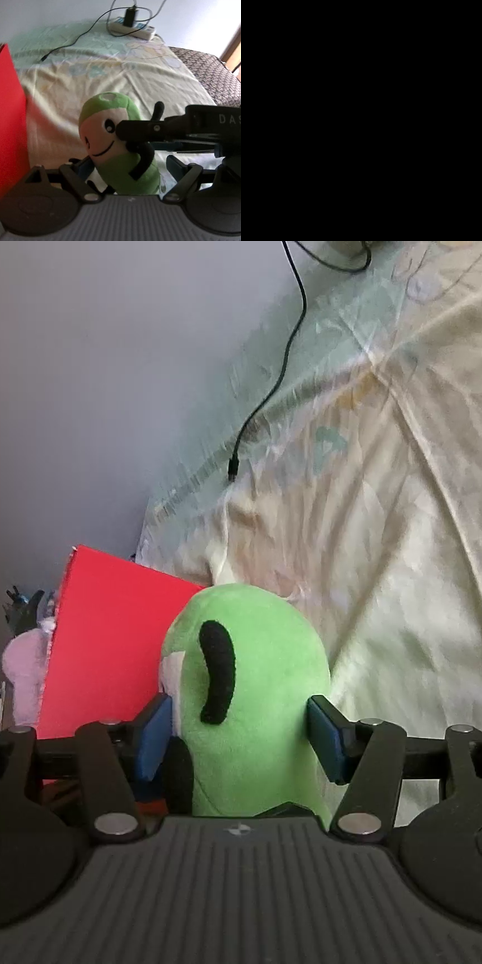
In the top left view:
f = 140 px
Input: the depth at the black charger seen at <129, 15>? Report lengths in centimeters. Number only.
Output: 36.2
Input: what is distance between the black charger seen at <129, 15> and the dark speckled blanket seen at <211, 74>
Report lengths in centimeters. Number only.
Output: 58.8
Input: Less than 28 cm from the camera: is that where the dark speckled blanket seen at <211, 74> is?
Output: no
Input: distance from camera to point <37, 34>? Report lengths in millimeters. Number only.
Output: 378
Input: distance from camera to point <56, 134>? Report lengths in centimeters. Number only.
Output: 19.8
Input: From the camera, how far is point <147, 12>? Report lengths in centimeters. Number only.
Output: 48.9
